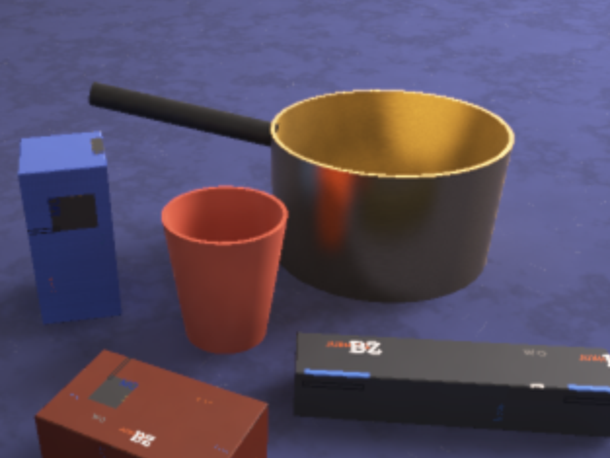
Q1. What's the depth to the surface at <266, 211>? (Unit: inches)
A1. Roughly 23.5 inches from the viewpoint.

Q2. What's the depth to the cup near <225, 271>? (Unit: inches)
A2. Roughly 21.2 inches from the viewpoint.

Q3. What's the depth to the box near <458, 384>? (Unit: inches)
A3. Roughly 20.2 inches from the viewpoint.

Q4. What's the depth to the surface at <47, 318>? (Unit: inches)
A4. Roughly 23.8 inches from the viewpoint.

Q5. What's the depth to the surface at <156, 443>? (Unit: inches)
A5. Roughly 16.4 inches from the viewpoint.

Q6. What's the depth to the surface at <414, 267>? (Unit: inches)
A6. Roughly 25.4 inches from the viewpoint.

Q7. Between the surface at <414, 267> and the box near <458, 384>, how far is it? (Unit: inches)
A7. Looks like 5.9 inches.

